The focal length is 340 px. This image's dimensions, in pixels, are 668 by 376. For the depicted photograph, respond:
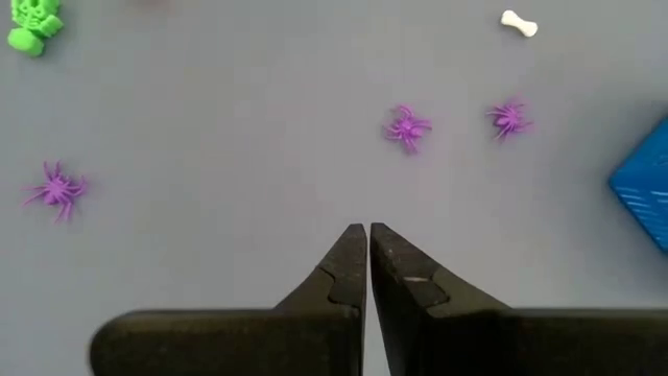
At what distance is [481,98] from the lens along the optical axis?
8.90 inches

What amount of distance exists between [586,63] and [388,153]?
16.2cm

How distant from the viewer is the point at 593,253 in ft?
0.784

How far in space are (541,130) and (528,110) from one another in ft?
0.054

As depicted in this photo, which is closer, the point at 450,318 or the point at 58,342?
the point at 450,318

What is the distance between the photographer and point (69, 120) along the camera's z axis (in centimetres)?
18.6

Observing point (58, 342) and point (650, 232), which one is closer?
point (58, 342)

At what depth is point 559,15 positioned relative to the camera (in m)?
0.237

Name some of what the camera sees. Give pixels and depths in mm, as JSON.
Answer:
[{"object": "white bone", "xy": [518, 24], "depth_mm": 225}]

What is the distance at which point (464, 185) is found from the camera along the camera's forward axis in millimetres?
223

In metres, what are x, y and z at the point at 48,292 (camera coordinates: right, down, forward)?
(-0.155, 0.057, 0.183)

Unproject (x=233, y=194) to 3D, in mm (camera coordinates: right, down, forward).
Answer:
(-59, 4, 200)

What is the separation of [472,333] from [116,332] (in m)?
0.040

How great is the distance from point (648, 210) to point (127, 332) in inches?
11.80

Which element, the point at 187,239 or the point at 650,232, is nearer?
the point at 187,239

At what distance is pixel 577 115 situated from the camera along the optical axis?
0.238 meters

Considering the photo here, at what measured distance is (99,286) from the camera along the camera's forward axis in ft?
0.614

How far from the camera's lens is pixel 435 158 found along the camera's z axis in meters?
0.220
